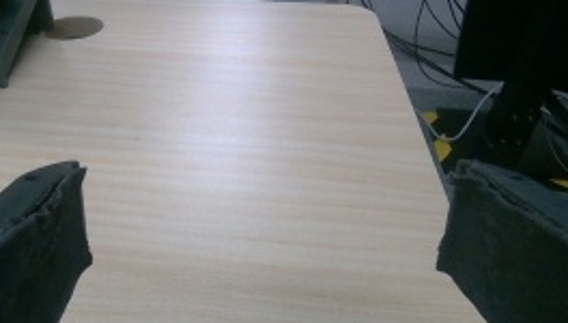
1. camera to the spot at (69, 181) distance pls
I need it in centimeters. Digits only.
8.3
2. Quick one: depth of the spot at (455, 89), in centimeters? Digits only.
169.6
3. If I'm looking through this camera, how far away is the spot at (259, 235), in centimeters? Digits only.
20.5
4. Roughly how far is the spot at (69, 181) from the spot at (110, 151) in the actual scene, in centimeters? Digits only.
16.7
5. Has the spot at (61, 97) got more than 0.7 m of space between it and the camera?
no
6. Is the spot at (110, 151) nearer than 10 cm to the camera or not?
no
